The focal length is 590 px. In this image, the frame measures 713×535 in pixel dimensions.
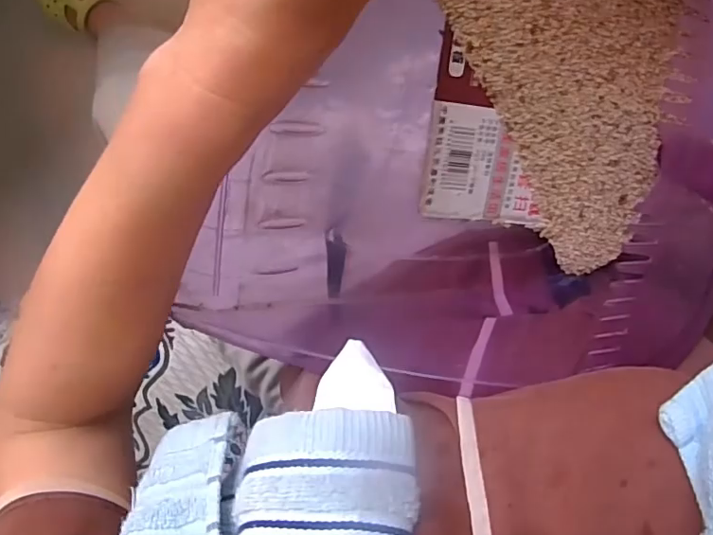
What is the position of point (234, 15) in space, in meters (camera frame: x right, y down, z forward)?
(-0.041, -0.083, 0.177)

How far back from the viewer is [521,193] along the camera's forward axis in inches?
11.65

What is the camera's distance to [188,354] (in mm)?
570

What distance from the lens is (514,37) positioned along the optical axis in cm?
24.9

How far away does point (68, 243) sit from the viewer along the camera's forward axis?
0.22 meters

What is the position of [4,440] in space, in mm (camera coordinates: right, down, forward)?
(-168, 86, 234)

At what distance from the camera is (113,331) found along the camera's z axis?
23.4cm

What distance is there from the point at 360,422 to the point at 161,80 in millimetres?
139

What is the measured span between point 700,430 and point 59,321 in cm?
24.5

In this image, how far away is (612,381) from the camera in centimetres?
20.0

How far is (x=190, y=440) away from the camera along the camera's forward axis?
0.23 m

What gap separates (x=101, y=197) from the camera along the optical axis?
0.21m

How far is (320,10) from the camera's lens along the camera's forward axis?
0.585ft

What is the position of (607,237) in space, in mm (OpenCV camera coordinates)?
(137, -15, 298)
